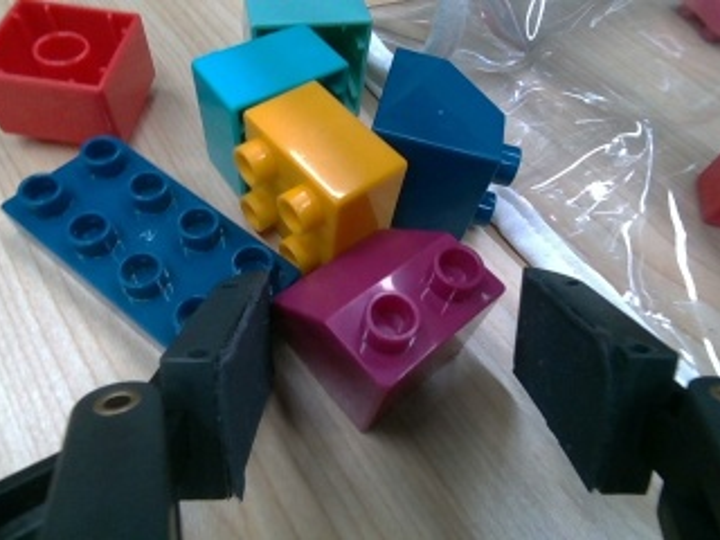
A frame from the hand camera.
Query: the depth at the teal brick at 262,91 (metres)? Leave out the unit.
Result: 0.107
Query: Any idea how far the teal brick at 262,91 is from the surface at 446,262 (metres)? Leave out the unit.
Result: 0.056
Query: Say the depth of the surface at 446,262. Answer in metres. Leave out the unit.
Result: 0.090
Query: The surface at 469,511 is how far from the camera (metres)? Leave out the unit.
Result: 0.097
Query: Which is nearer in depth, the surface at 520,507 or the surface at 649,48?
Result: surface at 520,507
